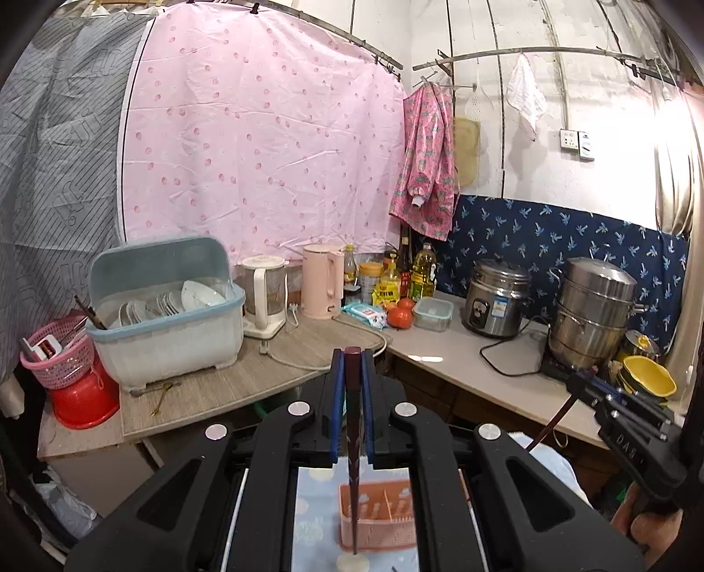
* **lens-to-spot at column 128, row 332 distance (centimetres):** 39.9
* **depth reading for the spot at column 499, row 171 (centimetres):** 109.4
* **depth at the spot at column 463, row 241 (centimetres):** 122.6
